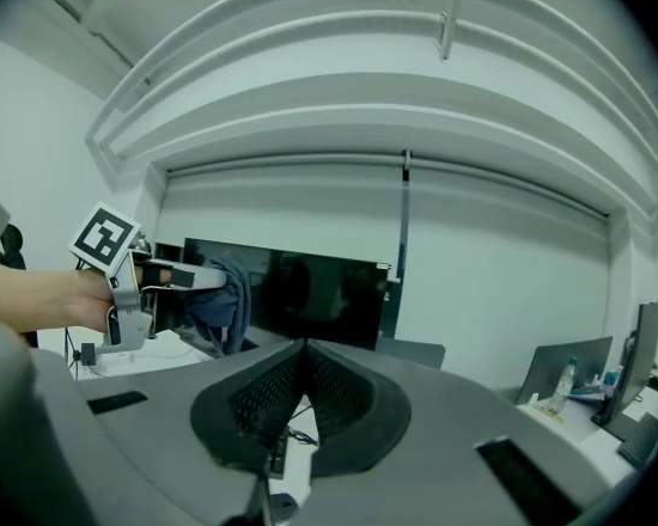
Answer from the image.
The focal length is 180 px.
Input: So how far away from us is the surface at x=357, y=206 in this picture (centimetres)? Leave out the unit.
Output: 84.9
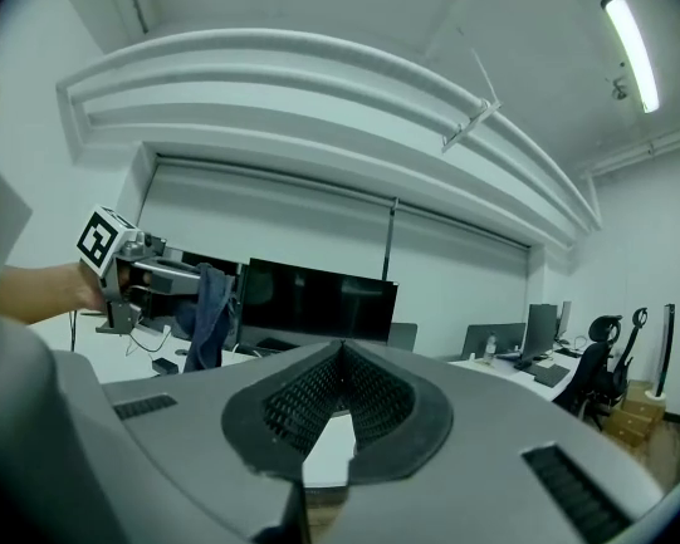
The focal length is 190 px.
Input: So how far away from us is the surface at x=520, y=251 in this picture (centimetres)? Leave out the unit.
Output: 159.4
